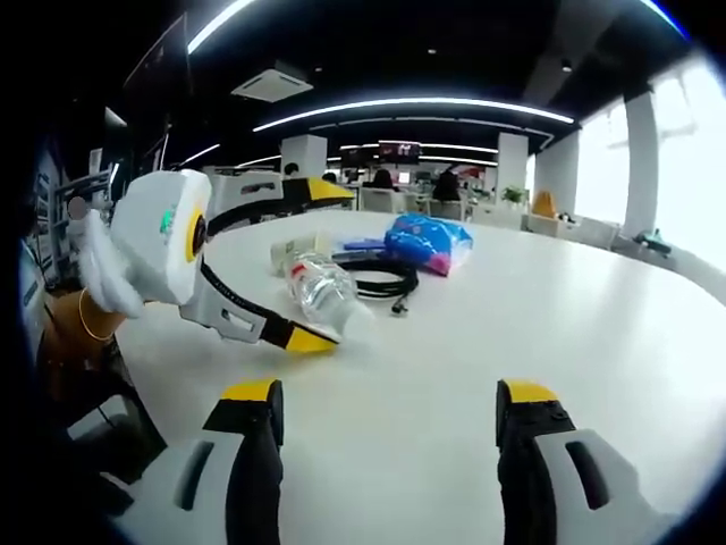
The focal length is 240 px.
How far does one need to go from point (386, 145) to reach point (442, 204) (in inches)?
66.65

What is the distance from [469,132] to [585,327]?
6.374 meters

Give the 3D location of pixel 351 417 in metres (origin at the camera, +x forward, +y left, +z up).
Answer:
(0.143, 0.024, -0.095)

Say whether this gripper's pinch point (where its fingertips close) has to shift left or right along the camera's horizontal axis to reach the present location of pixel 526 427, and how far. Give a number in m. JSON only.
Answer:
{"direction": "right", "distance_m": 0.036}

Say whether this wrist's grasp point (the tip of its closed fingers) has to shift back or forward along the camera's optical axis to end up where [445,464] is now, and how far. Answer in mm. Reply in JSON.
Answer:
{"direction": "back", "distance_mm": 20}

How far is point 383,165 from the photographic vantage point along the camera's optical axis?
3.897 metres

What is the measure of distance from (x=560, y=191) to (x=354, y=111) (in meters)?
4.934

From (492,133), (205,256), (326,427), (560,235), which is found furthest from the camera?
(492,133)

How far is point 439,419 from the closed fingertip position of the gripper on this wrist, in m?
0.051

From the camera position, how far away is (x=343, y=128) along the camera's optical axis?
5.509 m

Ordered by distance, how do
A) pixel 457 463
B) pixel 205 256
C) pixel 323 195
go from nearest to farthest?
pixel 457 463 → pixel 323 195 → pixel 205 256

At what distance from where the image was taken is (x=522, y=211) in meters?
3.345

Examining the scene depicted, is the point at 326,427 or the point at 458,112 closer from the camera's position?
the point at 326,427

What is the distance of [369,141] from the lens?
5.552m

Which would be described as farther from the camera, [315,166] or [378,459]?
[315,166]

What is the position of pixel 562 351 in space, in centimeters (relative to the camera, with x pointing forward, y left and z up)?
(20.2, -19.0, -8.1)

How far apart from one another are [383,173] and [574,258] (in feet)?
8.909

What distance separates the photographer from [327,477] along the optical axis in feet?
0.319

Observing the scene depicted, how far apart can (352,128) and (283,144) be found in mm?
1880

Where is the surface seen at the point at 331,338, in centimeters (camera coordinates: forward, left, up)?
(20.9, 5.0, -5.6)

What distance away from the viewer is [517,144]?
4827mm

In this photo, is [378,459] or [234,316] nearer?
[378,459]

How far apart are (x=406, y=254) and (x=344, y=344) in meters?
0.233

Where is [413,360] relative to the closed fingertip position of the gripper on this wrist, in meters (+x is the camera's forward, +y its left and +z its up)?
(0.075, -0.012, -0.018)

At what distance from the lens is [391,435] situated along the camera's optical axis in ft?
0.427

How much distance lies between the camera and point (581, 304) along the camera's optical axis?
30.3 cm

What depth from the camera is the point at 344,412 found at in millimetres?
146
